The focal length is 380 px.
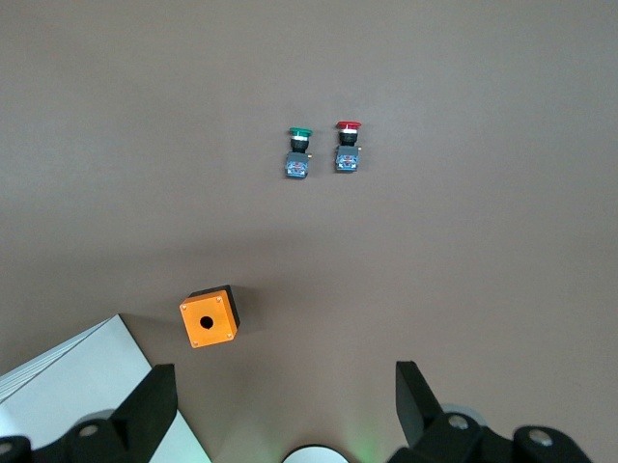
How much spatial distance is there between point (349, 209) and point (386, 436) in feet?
1.472

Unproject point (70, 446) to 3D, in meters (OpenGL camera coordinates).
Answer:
(-0.064, -0.057, -0.099)

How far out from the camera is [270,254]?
0.656 metres

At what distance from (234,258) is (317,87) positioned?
321mm

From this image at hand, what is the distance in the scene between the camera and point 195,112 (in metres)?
0.615

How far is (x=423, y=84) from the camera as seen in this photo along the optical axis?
23.82 inches

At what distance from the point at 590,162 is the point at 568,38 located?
0.672 ft

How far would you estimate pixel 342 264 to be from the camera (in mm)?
659

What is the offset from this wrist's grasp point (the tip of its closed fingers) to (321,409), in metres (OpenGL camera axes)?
(0.030, -0.277, -0.546)

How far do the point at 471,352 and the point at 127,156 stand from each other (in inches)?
27.67

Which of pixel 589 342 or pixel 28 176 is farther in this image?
pixel 589 342

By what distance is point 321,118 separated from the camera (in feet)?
2.021

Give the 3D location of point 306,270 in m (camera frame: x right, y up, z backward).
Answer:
(-0.008, -0.066, -0.661)

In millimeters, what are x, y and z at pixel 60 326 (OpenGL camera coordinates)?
(-460, -172, -679)

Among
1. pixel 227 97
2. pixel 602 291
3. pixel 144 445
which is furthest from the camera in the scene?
pixel 602 291

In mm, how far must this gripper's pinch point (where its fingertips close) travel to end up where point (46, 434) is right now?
440

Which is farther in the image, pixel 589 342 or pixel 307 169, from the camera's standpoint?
pixel 589 342

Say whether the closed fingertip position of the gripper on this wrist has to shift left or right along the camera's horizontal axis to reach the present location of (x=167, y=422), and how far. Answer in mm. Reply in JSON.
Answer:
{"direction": "left", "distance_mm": 43}

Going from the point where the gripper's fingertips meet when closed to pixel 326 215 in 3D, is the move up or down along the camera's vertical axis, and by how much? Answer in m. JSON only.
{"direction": "up", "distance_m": 0.090}

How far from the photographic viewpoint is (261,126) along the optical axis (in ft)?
2.030

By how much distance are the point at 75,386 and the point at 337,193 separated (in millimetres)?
477

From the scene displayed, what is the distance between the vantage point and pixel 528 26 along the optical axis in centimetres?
58.8

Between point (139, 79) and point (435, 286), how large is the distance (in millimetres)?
614

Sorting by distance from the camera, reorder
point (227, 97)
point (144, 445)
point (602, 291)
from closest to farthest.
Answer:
point (144, 445) < point (227, 97) < point (602, 291)

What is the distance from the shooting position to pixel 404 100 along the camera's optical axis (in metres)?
0.610

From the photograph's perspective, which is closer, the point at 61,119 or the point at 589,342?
the point at 61,119

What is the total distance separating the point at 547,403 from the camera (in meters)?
0.704
